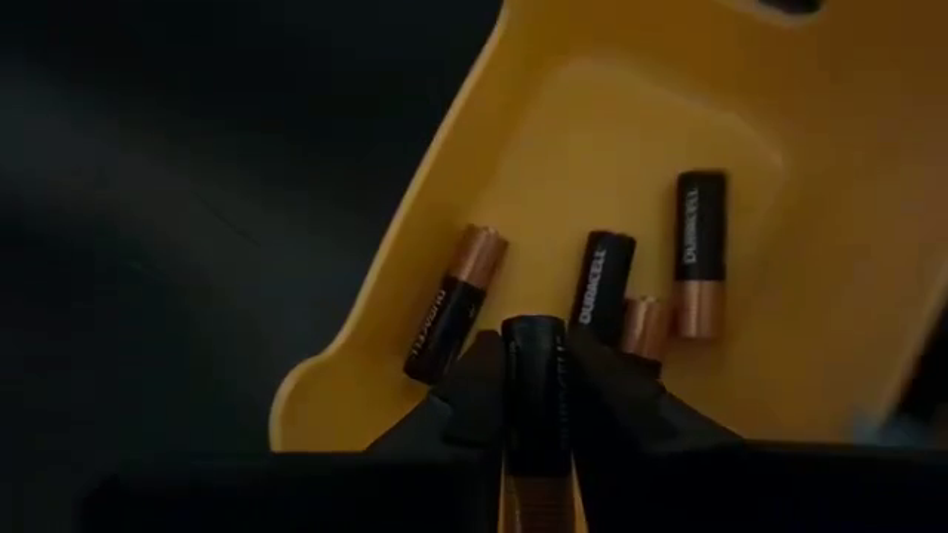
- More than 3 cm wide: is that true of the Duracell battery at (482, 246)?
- no
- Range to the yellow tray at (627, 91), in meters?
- 0.152 m
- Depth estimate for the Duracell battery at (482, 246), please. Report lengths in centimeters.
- 14.2 cm
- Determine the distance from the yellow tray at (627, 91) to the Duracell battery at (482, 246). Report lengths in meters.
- 0.068 m
